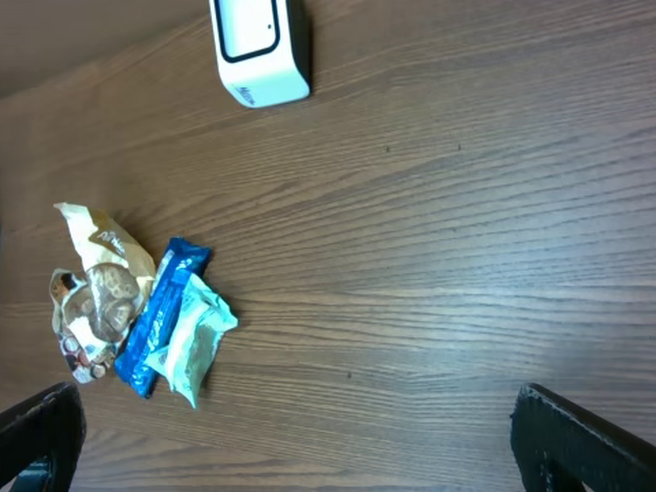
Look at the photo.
**How far does the camera sit from the spot at x=114, y=21, in centimeters? Format: JSON**
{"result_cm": 59.4}

**How much more distant from the viewpoint is the spot at x=110, y=249 than the spot at x=496, y=401, in centimeters? Format: JSON**
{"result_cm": 15.3}

**What's the length of the vector from the spot at x=421, y=275 to the spot at x=33, y=105, in centimeters? Format: JSON**
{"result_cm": 71.8}

**what depth is the spot at x=33, y=105 at
I need it in centimeters. Format: JSON**
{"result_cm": 71.9}

**Depth to the spot at x=339, y=323, please. I need it in centimeters. Format: JSON**
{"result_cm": 43.3}

**What's the distance to the spot at x=421, y=275 from the camera position, in centimeters? Format: JSON**
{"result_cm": 40.8}

**Between the spot at x=339, y=323 and the spot at x=440, y=120, what's the distance, in centimeters? Format: JSON**
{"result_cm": 21.4}

**Check whether the distance from the camera to the spot at x=440, y=120 exceeds 60 cm. Format: JSON**
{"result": false}

